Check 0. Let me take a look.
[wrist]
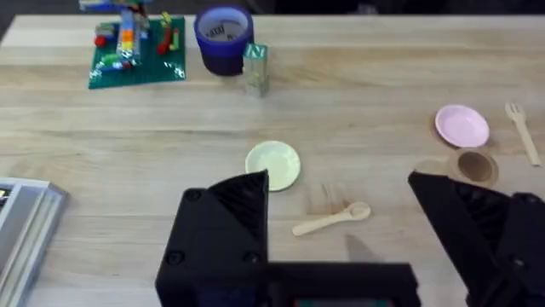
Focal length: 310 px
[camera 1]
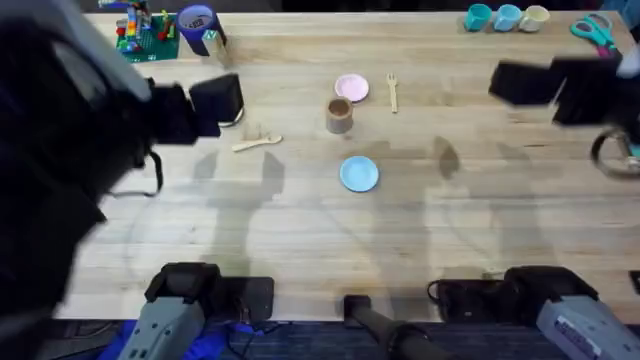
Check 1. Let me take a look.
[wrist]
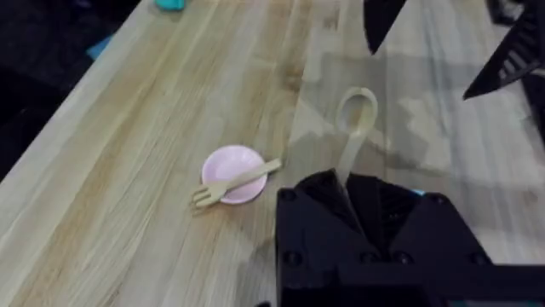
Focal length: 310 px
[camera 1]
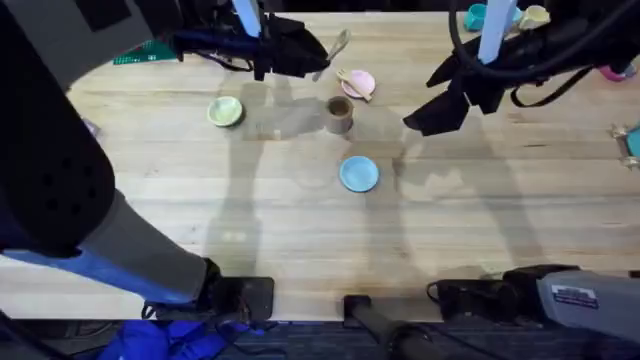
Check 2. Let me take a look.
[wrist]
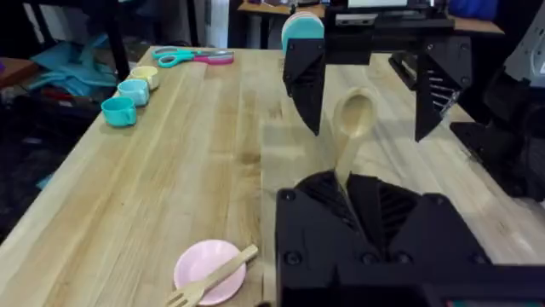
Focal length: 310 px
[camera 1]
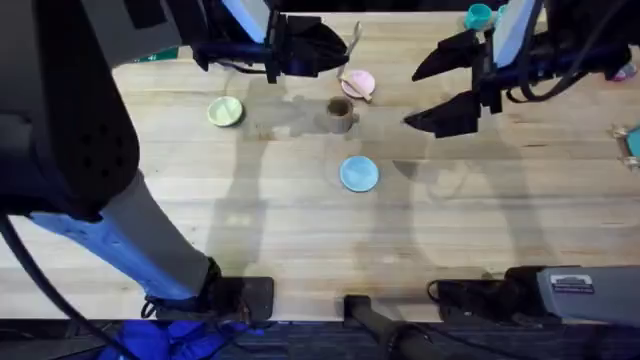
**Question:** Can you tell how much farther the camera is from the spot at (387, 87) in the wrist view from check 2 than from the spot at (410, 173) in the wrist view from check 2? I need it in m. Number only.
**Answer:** 0.246

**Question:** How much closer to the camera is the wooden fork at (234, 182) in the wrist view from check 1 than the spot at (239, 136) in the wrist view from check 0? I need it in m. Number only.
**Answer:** 0.121

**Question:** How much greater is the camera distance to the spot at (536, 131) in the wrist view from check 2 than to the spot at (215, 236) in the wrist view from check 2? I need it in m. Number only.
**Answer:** 0.061

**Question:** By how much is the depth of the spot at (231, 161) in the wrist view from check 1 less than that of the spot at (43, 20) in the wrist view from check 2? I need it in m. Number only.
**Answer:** 1.850

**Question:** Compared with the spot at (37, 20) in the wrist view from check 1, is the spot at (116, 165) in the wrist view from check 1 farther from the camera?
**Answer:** No

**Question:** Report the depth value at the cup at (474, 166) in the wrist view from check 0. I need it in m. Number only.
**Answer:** 0.421

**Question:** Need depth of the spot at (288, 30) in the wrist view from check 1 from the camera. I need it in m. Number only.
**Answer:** 0.559

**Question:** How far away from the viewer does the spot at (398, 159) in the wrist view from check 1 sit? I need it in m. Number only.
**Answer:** 0.428

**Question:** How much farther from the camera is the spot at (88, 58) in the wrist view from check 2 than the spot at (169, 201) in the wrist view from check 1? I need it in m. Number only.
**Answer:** 1.623

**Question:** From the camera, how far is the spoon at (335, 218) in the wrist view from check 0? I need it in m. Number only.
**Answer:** 0.420

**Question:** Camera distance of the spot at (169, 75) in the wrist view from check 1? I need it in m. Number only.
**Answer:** 0.470

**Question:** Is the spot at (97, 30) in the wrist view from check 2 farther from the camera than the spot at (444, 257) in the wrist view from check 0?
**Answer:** Yes

